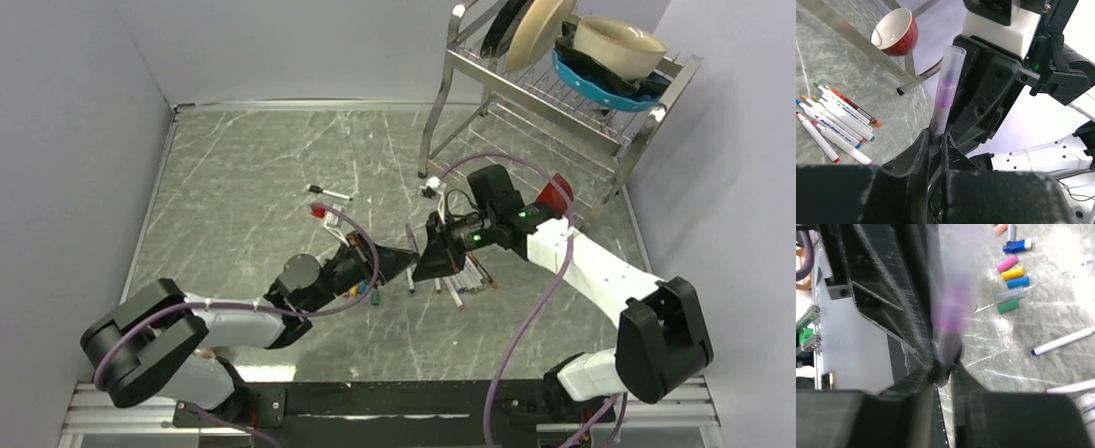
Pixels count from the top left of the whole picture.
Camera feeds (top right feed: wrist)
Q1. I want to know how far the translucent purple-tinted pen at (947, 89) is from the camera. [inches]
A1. 4.6 in.

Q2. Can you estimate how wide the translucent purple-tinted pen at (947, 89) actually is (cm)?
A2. 1.2 cm.

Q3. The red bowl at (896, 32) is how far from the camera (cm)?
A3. 44.5 cm.

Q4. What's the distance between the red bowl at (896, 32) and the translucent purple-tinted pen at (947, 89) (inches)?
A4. 15.5 in.

